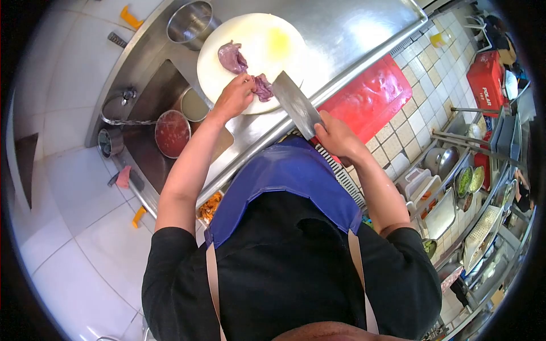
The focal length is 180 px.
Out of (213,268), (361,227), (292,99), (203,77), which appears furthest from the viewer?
(203,77)

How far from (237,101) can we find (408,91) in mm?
965

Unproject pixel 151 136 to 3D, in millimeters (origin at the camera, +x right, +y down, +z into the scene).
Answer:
(-742, -153, 873)

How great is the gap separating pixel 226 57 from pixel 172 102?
60.3cm

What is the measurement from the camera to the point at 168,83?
0.747 metres

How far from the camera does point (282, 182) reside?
25.0 cm

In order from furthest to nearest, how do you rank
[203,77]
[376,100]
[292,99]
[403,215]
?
[376,100]
[203,77]
[292,99]
[403,215]

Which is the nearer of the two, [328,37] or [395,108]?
[328,37]

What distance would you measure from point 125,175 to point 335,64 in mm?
1119

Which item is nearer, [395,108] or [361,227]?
[361,227]

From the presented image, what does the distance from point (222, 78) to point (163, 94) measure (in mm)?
543

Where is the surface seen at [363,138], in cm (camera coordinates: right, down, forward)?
(47.4, -12.0, 83.7)

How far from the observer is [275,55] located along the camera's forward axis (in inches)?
18.70

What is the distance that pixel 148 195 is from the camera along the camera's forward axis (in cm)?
73.3

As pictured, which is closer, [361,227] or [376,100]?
[361,227]

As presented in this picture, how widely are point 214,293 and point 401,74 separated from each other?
1.186 m

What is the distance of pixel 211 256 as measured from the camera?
0.187 meters

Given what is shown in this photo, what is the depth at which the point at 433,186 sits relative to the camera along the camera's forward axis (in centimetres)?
95.7

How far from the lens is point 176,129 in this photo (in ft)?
2.864

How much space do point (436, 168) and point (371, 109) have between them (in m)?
0.888

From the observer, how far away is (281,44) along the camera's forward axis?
18.08 inches

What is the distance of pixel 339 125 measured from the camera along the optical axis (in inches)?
14.57

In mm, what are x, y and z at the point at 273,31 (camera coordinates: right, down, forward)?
(-1, -412, 444)
